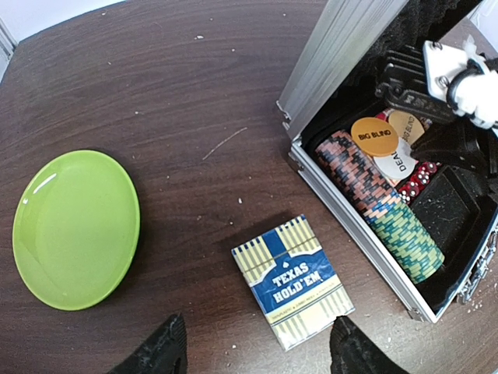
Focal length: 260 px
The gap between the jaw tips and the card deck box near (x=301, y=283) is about 10.5 centimetres.
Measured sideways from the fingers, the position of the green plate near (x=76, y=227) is 17.3 centimetres to the left.
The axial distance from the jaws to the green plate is 11.2 centimetres.
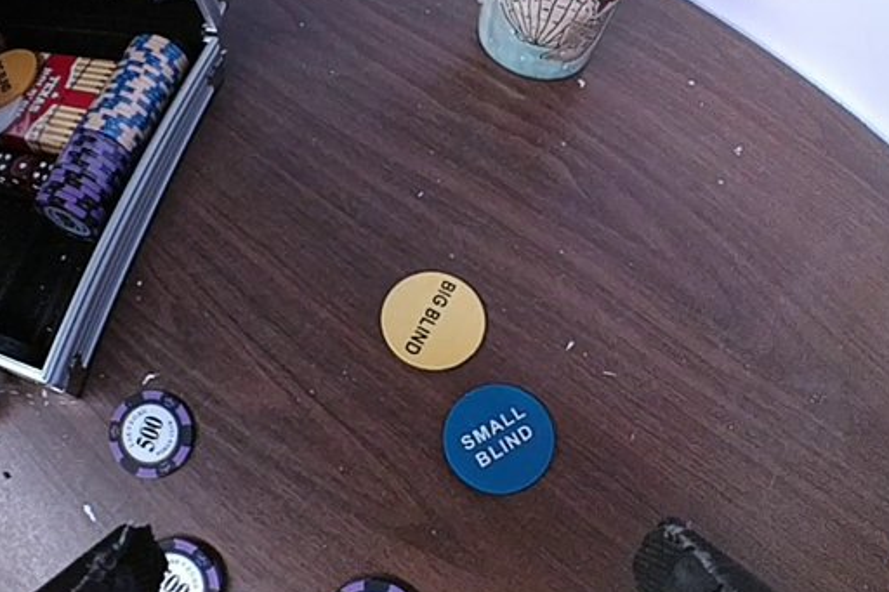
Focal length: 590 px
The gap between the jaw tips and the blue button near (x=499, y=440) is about 15.9 centimetres.
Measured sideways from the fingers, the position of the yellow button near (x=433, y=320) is 1.7 centimetres to the right.
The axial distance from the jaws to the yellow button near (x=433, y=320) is 17.0 centimetres.
